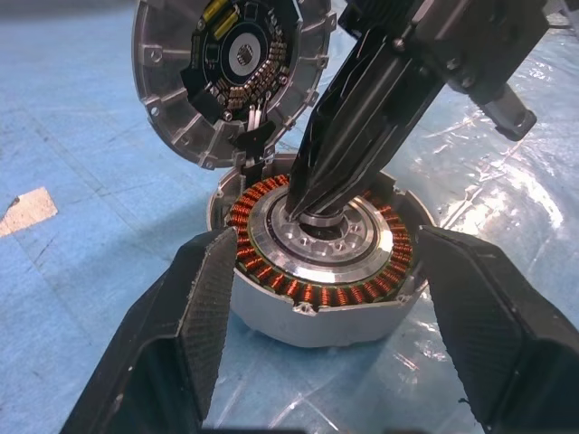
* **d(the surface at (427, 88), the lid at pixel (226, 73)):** 7.1 centimetres
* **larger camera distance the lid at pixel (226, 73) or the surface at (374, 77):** the lid at pixel (226, 73)
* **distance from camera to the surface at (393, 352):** 13.9 centimetres
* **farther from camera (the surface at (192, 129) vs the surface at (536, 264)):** the surface at (536, 264)
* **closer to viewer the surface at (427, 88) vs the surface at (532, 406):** the surface at (532, 406)
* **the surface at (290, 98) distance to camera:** 16.0 centimetres
